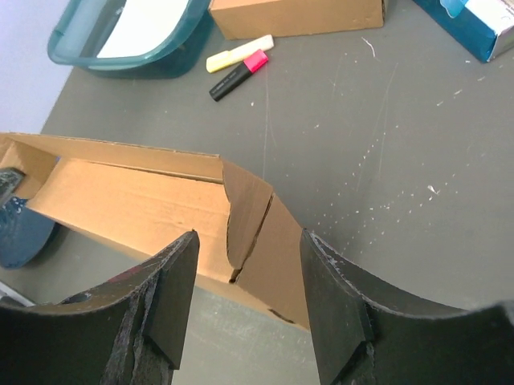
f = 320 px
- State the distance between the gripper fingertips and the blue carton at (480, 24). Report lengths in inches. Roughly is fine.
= 15
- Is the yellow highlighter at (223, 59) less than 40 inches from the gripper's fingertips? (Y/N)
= Y
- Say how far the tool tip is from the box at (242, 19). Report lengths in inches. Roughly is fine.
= 18
